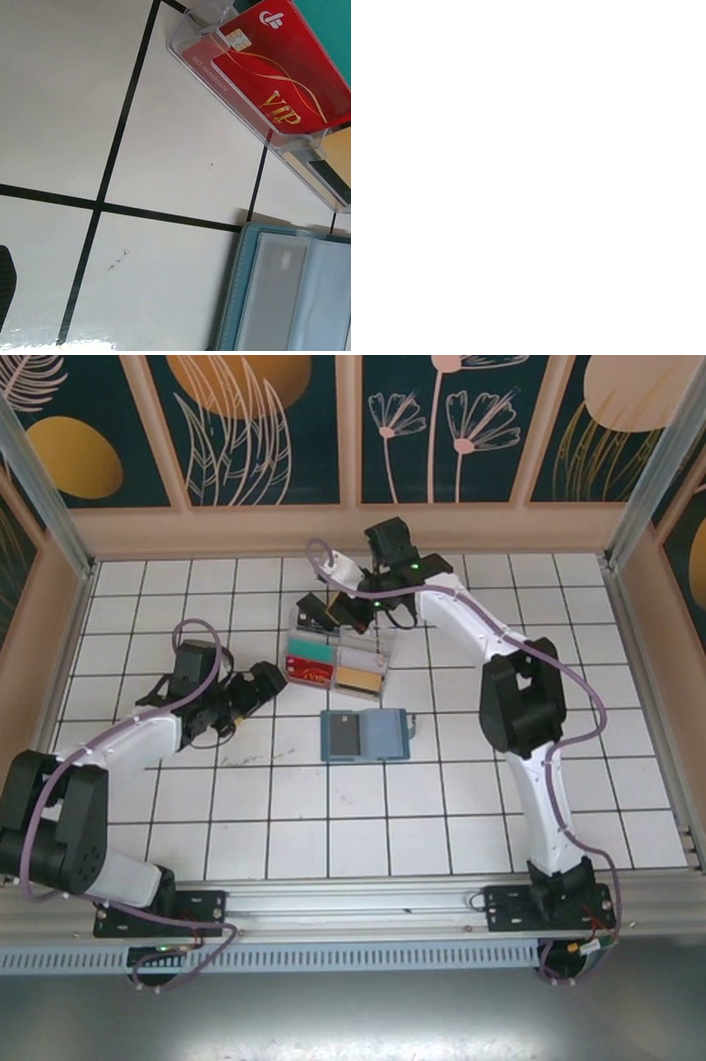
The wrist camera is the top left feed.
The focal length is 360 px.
Operator: By how much should the gripper move forward to bring its tips level with the teal card at (349, 13)? Measure in millimetres. Leave out the unit.
Robot: 99
Operator: Identify whether the red card at (285, 76) is left or right of the gripper in the image.
Robot: right
Operator: The gripper needs to line up with the teal card at (349, 13); what side-to-side move does that take? Measure in millimetres. Leave out the unit. Positive means left.
Robot: -72
Operator: how about the teal card at (349, 13), up or down from the gripper axis in the gripper cam?
Robot: up
Operator: Would a 50mm advance of the TCP along its approach vector fall short of the red card at (285, 76)?
Robot: yep
Operator: Where does the red card at (285, 76) lie vertically with respect to the gripper's line of approach, according to the wrist camera? Measure in millimetres. Leave out the unit. Positive means down.
Robot: -18
